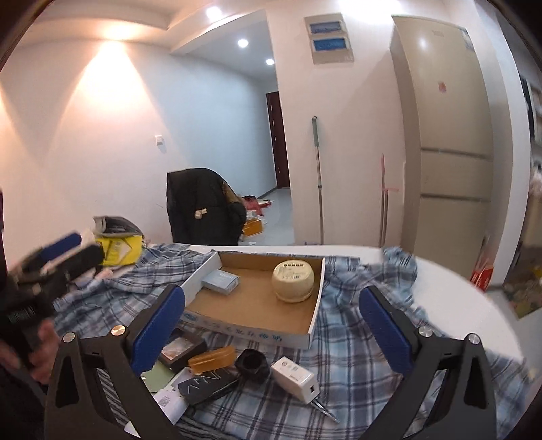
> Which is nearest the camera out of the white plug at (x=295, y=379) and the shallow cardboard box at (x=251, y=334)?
The white plug
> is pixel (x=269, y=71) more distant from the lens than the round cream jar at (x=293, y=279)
Yes
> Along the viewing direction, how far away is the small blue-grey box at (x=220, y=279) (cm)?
39.4 centimeters
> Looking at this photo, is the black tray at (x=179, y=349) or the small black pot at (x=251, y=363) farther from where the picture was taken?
The black tray
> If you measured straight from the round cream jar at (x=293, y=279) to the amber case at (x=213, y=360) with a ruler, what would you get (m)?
0.180 meters
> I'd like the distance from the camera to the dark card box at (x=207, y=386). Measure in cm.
17.7 centimeters
